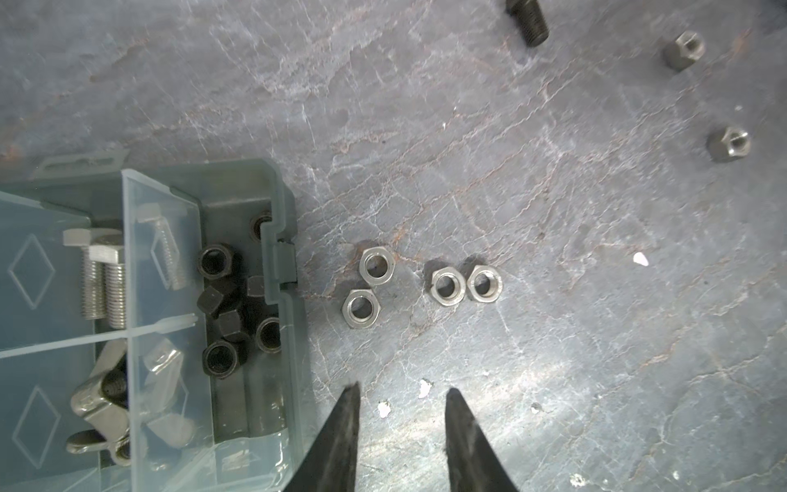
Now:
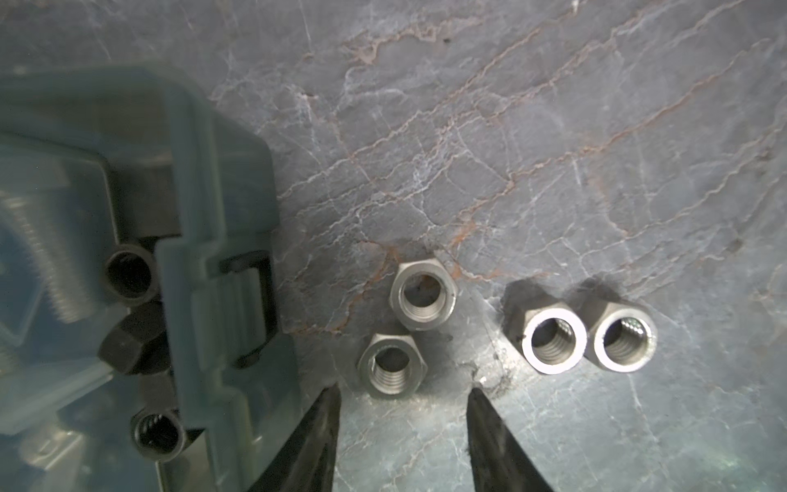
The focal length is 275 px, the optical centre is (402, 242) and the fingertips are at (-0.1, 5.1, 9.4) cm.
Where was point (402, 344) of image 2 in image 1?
[367, 294]
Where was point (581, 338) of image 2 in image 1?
[462, 283]
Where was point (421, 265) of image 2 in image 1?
[375, 250]
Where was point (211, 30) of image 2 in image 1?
[263, 138]
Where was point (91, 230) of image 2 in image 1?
[190, 240]
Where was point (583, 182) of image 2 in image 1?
[458, 206]
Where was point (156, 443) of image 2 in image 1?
[218, 366]
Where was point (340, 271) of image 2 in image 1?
[330, 260]
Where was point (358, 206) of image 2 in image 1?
[340, 223]
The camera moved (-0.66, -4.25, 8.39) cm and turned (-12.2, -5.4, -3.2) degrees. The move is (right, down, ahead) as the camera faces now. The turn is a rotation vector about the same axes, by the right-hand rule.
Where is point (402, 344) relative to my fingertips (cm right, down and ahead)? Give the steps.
Same point in image 1: (367, 294)
Lens distortion: small
Without the rotation = (367, 294) rotated by (12.2, 5.4, 3.2) degrees = (392, 233)
Parallax in y = 233 − 344 = -111 px
Pixels from centre = 233 − 242 = -9 px
Depth = (focal length × move down − pixels from centre × move ahead) ÷ parallax = (275 × (-4.25) − (-9) × 8.39) ÷ (-111) = (-1168.75 − (-75.51)) ÷ (-111) = -1093.24 ÷ (-111) = 9.8 cm
Right of the camera ≈ 0.0 cm
Down from the camera ≈ 3.4 cm
Offset = (right, down, depth) − fingertips = (0.0, 3.4, 9.8) − (-0.1, 5.1, 9.4) = (0.1, -1.7, 0.4) cm
Would the fingertips close on that exact spot? maybe
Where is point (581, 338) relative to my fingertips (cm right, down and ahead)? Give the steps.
Same point in image 1: (462, 283)
Lens distortion: small
Without the rotation = (462, 283) rotated by (12.2, 5.4, 3.2) degrees = (488, 228)
Parallax in y = 228 − 338 = -110 px
Pixels from centre = 228 − 242 = -14 px
Depth = (focal length × move down − pixels from centre × move ahead) ÷ parallax = (275 × (-4.25) − (-14) × 8.39) ÷ (-110) = (-1168.75 − (-117.46)) ÷ (-110) = -1051.29 ÷ (-110) = 9.6 cm
Right of the camera ≈ 6.2 cm
Down from the camera ≈ 3.1 cm
Offset = (right, down, depth) − fingertips = (6.2, 3.1, 9.6) − (-0.1, 5.1, 9.4) = (6.3, -2.0, 0.2) cm
Would the fingertips close on that exact spot? no
